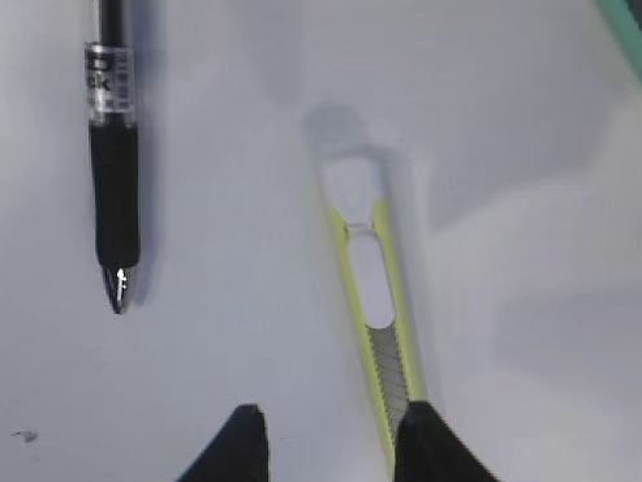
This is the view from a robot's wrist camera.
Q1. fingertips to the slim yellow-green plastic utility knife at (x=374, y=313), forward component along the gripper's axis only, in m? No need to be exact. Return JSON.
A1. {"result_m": 0.05}

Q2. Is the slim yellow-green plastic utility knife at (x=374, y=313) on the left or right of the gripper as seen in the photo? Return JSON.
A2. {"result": "right"}

